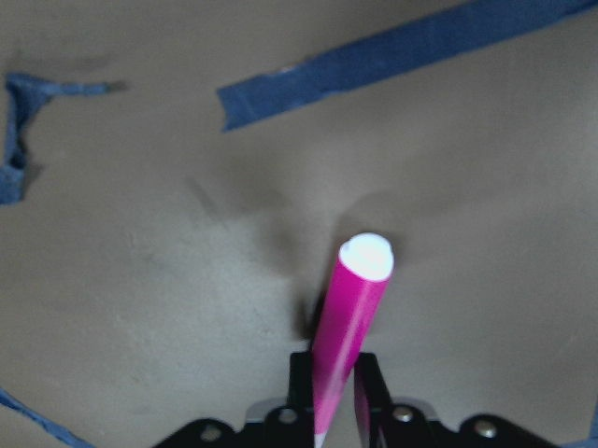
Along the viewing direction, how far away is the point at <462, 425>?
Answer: 107mm
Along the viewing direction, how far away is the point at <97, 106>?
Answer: 95mm
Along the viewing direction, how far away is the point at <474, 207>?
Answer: 119mm
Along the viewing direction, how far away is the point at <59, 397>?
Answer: 173mm
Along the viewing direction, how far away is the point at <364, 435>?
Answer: 138mm
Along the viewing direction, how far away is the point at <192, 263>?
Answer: 128mm
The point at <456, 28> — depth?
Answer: 88mm
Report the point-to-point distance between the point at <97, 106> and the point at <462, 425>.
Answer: 115mm
